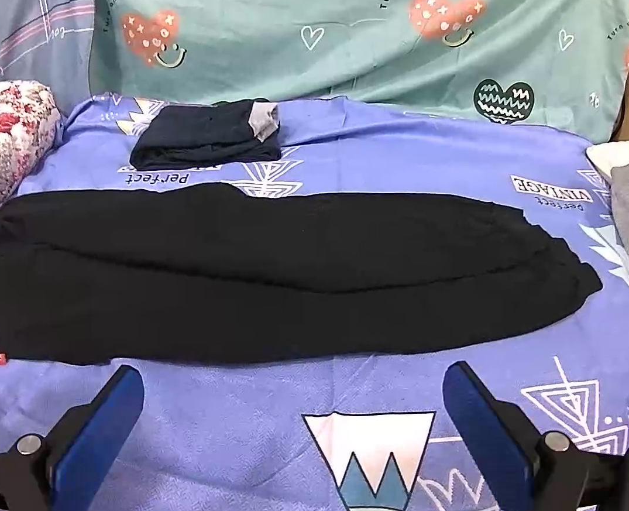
Tell me if the spot at (189, 167) is nearer to the camera than 1 m.
Answer:
yes
By how much does the camera's distance to the spot at (439, 384) exceed its distance to the spot at (350, 439), in metres? Just the number.
Answer:
0.036
From the camera's viewpoint, is the spot at (432, 233) closer in than the spot at (411, 345)?
Answer:
no
How far back from the lens is the spot at (481, 328), in metres? Just the number.
Answer:
0.280
What depth does the camera see the spot at (505, 10) at, in metres? Just the number.
Answer:
0.526
